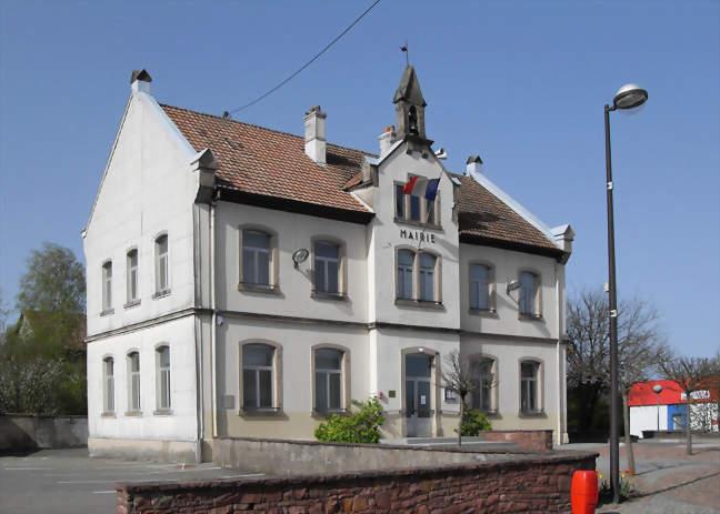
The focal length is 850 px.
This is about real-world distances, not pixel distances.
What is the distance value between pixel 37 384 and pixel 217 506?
2912 cm

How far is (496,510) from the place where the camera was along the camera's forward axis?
13.4 m

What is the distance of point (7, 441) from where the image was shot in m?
31.5

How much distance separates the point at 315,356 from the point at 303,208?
454 centimetres

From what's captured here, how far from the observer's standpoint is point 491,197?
1399 inches

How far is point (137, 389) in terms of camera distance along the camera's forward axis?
2725 cm

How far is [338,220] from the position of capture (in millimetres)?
26952

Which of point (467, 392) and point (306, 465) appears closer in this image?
point (306, 465)

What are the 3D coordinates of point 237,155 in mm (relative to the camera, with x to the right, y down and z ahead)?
(-3810, -3138, 26529)

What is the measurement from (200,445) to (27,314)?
33831 mm

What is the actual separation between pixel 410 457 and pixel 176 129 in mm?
14028

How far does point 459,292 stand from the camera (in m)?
29.8

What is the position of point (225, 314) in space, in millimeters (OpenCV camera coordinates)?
(-3797, 1625, 24048)

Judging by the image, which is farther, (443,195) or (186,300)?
(443,195)

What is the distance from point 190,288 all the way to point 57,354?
27.8m

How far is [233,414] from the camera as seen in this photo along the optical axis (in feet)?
78.1

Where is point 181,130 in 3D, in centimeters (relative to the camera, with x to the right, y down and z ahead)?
(-549, -390, 2633)

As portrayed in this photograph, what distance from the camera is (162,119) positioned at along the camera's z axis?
26529 millimetres

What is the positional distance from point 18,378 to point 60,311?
19.9 meters

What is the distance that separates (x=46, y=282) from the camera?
5663cm

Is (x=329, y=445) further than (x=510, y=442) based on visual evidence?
No

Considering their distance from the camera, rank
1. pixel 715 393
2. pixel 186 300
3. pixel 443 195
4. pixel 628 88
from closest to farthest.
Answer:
1. pixel 628 88
2. pixel 186 300
3. pixel 443 195
4. pixel 715 393

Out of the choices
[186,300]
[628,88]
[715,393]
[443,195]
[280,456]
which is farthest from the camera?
[715,393]
